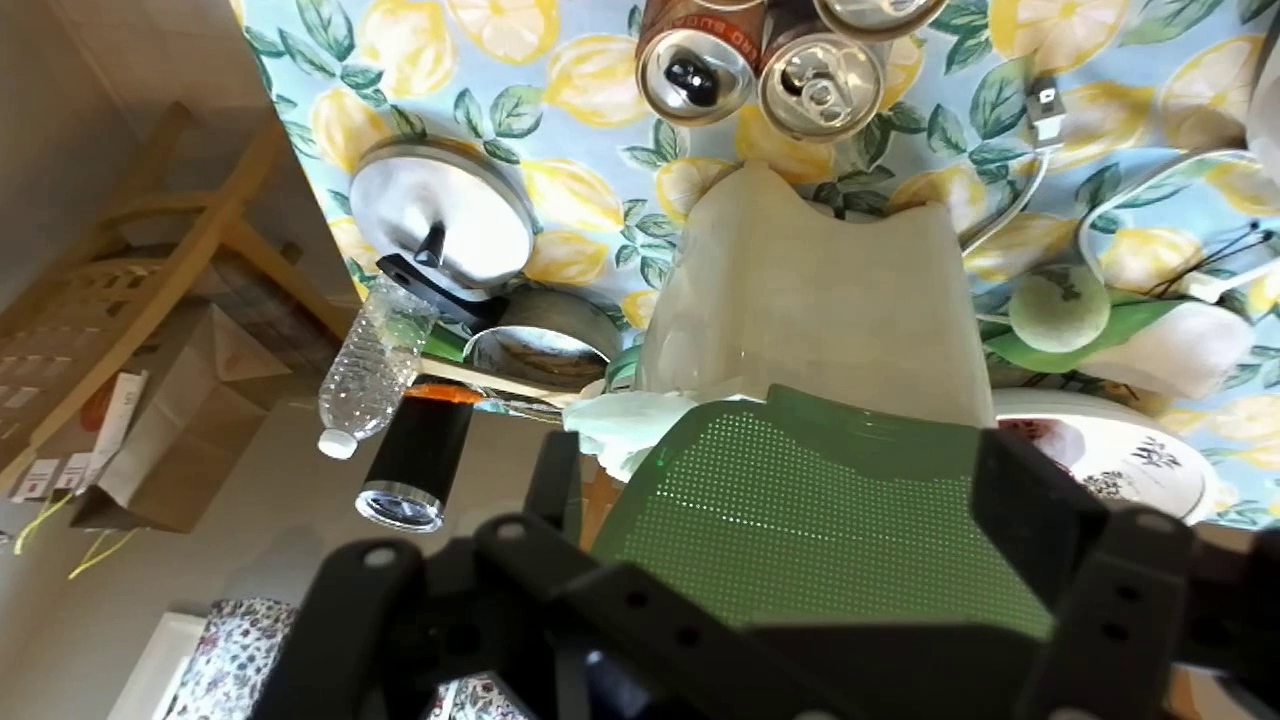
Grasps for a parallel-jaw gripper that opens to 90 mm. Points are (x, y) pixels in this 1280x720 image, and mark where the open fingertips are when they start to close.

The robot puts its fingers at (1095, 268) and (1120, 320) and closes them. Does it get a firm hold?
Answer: No

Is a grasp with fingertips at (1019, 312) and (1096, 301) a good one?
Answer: No

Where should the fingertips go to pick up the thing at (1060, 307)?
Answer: [[997, 317], [1121, 295]]

